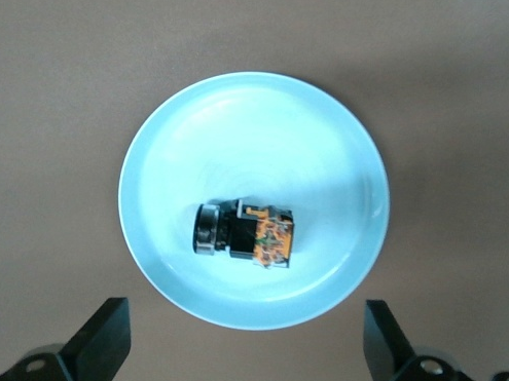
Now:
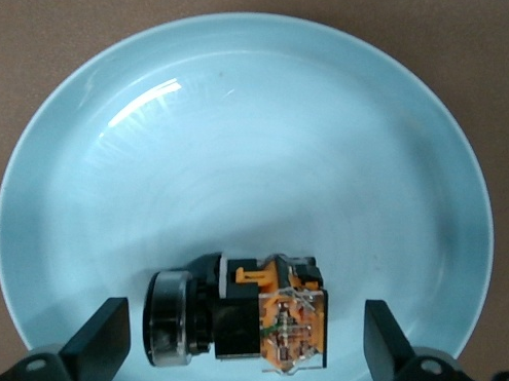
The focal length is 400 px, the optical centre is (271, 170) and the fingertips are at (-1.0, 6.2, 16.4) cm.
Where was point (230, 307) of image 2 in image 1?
[241, 223]
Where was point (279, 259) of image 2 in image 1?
[271, 207]
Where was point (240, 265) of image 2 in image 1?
[249, 206]
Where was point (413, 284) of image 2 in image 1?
[347, 234]
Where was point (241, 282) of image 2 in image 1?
[248, 213]
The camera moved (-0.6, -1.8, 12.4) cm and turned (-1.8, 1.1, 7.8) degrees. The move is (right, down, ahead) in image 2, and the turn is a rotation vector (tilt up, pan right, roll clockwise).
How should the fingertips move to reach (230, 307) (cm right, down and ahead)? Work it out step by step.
Same point in image 1: (241, 223)
Lens distortion: small
With the camera's turn undone = (241, 223) rotated by (1.8, -1.1, -7.8) degrees = (240, 214)
Shift in y = 214 - 307 = -93 px
Pixels from centre = 214 - 170 = 44 px
Depth = (focal length × move down - pixels from centre × move ahead) / shift = (400 × (-1.8) - 44 × 12.4) / (-93) = (-720 - 545.6) / (-93) = -1265.6 / (-93) = 13.6 cm
Right of the camera = (x - centre x) × depth / focal length = (230 - 271) × 13.6 / 400 = -1.4 cm
Down from the camera = (y - centre y) × depth / focal length = (307 - 170) × 13.6 / 400 = 4.7 cm
Offset = (right, down, depth) - fingertips = (-1.4, 4.7, 13.6) - (-1.0, 6.2, 16.4) = (-0.4, -1.5, -2.8) cm
Between the fingers? maybe
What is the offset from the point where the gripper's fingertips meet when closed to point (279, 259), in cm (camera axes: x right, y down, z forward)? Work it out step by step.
Same point in image 1: (271, 207)
Lens distortion: small
With the camera's turn undone = (271, 207) rotated by (1.8, -1.1, -7.8) degrees = (268, 195)
Shift in y = 195 - 259 = -64 px
Pixels from centre = 195 - 170 = 25 px
Depth = (focal length × move down - pixels from centre × move ahead) / shift = (400 × (-1.8) - 25 × 12.4) / (-64) = (-720 - 310) / (-64) = -1030 / (-64) = 16.1 cm
Right of the camera = (x - centre x) × depth / focal length = (279 - 271) × 16.1 / 400 = 0.3 cm
Down from the camera = (y - centre y) × depth / focal length = (259 - 170) × 16.1 / 400 = 3.6 cm
Offset = (right, down, depth) - fingertips = (0.3, 3.6, 16.1) - (-1.0, 6.2, 16.4) = (1.3, -2.6, -0.3) cm
Between the fingers? no
